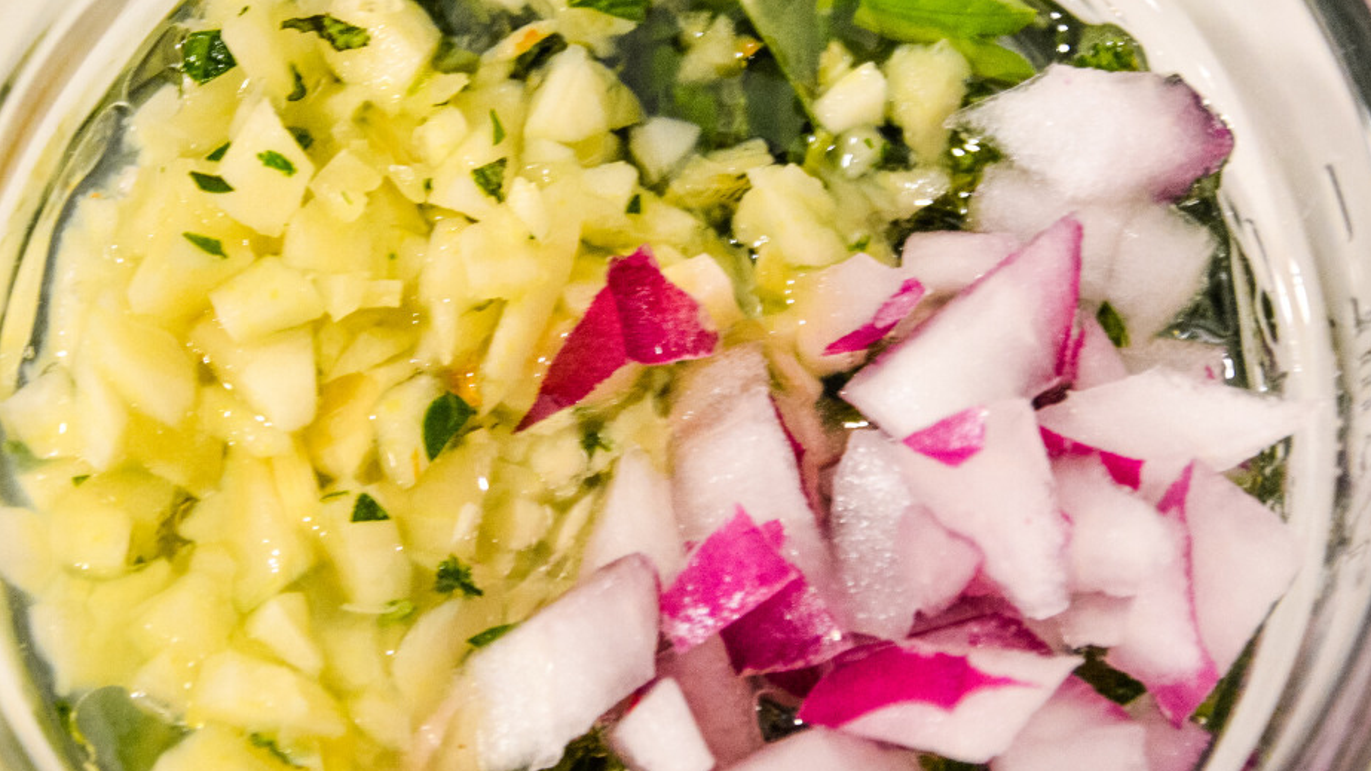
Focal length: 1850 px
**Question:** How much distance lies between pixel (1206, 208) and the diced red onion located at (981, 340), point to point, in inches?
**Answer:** approx 0.9 inches

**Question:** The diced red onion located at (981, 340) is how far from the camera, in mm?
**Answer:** About 108 millimeters.

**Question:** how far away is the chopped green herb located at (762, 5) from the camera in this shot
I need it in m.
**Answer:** Close to 0.120 meters.

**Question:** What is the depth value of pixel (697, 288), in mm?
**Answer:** About 112 millimeters from the camera.

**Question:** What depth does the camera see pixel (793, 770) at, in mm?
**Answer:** I'd estimate 107 millimeters.

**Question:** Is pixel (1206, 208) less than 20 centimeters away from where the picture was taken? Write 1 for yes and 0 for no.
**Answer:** 1

